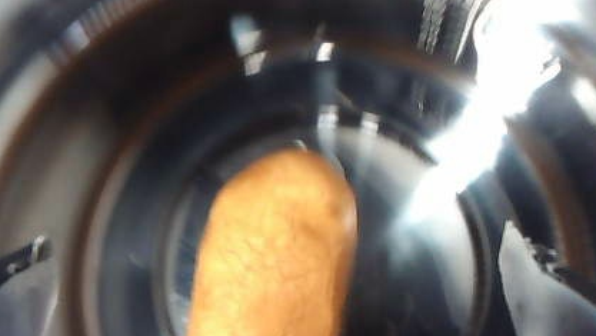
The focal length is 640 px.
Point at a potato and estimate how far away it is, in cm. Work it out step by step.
Location: (273, 282)
Edge pixels: (195, 269), (347, 296)
Apparent size = √((347 - 195)² + (296 - 269)²) = 154 px
True size ≈ 5.0 cm
Distance = focal length · true size / apparent size = 640 · 5.0 / 154 = 20.8 cm
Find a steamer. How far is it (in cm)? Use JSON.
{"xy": [416, 292], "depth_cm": 26.8}
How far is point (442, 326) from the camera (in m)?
0.26
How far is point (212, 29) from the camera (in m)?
0.24
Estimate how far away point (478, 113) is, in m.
0.24
